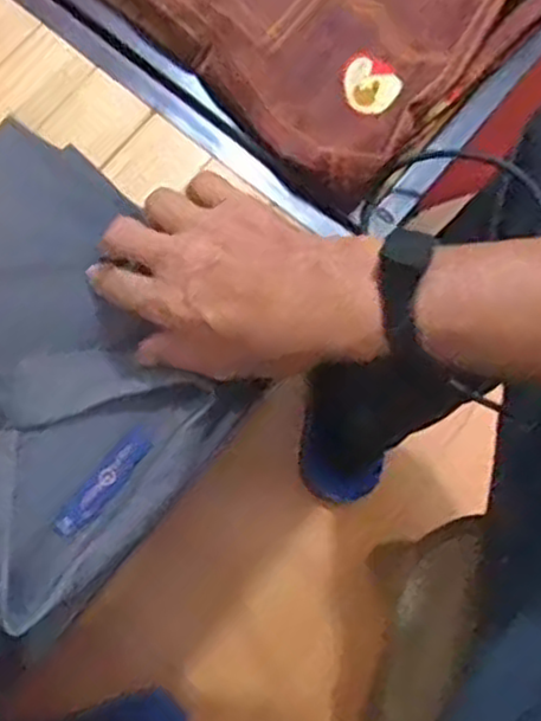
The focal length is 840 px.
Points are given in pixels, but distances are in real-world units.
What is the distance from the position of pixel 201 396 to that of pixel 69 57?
0.245 m

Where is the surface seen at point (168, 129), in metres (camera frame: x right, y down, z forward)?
(-0.067, -0.149, 0.536)

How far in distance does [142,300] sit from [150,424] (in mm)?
75

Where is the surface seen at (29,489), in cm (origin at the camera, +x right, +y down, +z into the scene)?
(-13.6, 7.2, 45.7)

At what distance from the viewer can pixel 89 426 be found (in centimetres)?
47.5

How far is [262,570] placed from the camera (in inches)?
37.75

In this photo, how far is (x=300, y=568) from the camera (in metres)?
0.866

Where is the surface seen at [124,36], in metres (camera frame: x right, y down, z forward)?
(-0.097, -0.214, 0.542)

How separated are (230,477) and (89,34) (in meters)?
0.554

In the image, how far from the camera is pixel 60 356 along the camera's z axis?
1.592ft

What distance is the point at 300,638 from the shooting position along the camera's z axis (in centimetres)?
85.6

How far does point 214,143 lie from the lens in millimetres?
538

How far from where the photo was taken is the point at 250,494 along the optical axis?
966 millimetres

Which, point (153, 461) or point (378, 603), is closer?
point (153, 461)

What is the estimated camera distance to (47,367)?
48.2cm

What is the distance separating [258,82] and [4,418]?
259 mm

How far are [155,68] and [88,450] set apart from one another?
0.253m

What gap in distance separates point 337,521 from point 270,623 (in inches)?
4.84

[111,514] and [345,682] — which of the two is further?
[345,682]

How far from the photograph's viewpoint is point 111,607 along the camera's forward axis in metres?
0.890
